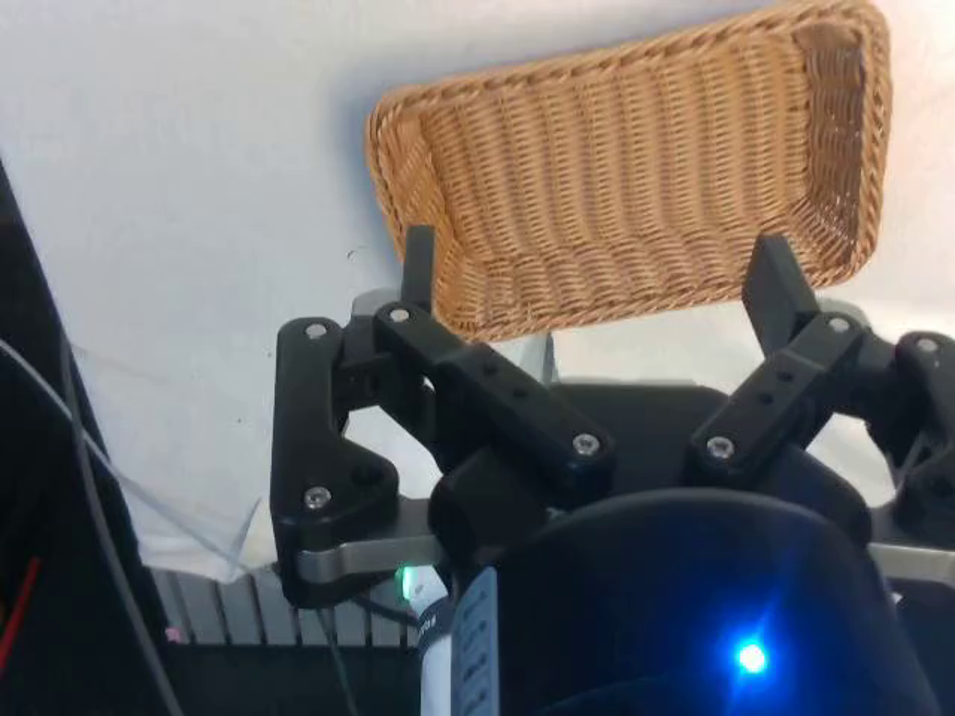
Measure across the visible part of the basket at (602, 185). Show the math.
Real size: about 29.6 cm
Opposite edges: (384, 214), (886, 131)
Size in pixels = sqrt((886 - 384)^2 + (214 - 131)^2) = 509 px
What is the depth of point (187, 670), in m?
1.077
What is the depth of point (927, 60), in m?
0.552
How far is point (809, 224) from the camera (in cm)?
61.1
